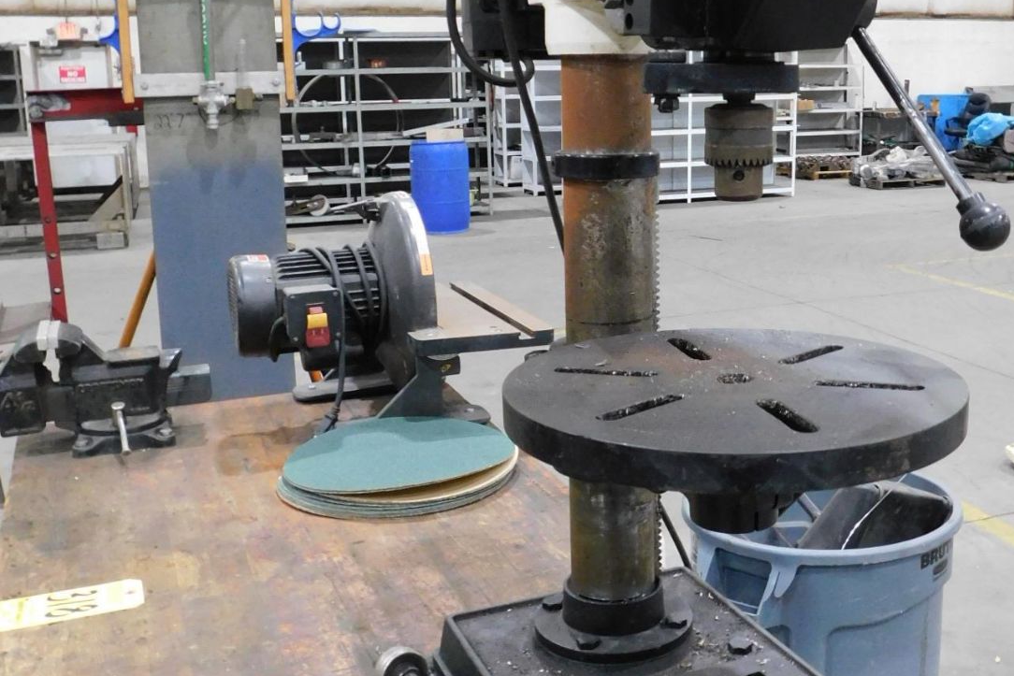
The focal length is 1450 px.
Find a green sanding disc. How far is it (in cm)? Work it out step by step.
Position in the image: (403, 499)
Endpoints: (293, 509), (509, 481)
Size in pixels = sqrt((509 - 293)**2 + (509 - 481)**2) = 218 px
Actual size ~ 26.5 cm
Distance = focal length * actual size / size in pixels = 1450 * 26.5 / 218 = 176.3 cm
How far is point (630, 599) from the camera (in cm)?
126.1
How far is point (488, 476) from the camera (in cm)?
186.2
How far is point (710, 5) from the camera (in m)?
1.147
